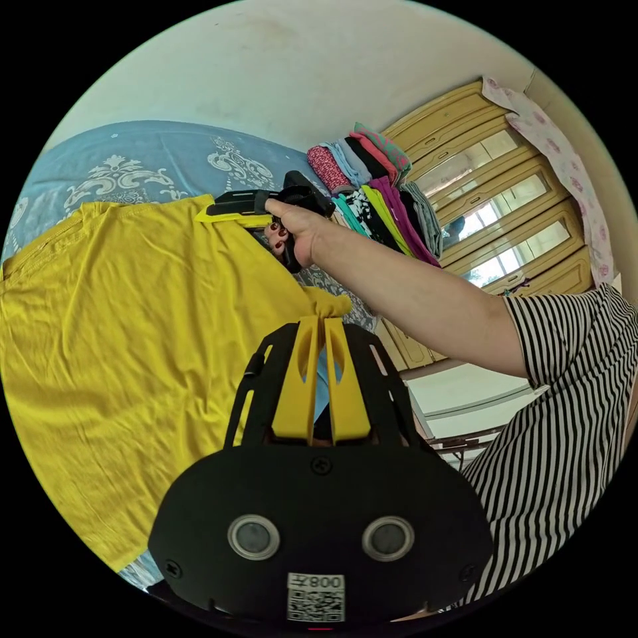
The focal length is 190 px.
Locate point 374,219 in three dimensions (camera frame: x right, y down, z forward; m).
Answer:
(0.191, -0.369, 0.585)

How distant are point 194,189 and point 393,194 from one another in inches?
25.46

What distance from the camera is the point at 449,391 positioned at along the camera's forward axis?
5.597 feet

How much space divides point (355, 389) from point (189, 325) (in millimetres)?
261

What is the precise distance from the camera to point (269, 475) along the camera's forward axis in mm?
43

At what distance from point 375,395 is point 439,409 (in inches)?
99.44

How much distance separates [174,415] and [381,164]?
1.37m

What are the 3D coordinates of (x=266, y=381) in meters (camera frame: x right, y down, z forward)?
(-0.024, 0.025, 0.079)

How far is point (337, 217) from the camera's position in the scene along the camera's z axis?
2.010 feet

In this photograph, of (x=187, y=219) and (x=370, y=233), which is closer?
(x=187, y=219)

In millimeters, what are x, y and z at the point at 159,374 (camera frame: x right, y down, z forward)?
(-206, 65, 181)

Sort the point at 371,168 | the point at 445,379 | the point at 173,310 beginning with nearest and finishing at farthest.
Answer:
the point at 173,310 → the point at 371,168 → the point at 445,379

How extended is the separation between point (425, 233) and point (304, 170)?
775 millimetres

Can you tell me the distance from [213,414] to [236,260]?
0.894ft

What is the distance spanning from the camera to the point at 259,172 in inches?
22.13

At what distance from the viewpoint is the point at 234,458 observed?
46mm

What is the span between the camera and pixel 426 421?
6.714ft

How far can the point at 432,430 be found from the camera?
205.2cm

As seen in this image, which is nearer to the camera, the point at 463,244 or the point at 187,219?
the point at 187,219

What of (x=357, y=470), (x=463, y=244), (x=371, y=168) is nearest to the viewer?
(x=357, y=470)

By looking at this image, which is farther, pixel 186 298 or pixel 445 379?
pixel 445 379

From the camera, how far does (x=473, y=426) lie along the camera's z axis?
1660mm

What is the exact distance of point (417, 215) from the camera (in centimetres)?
84.2
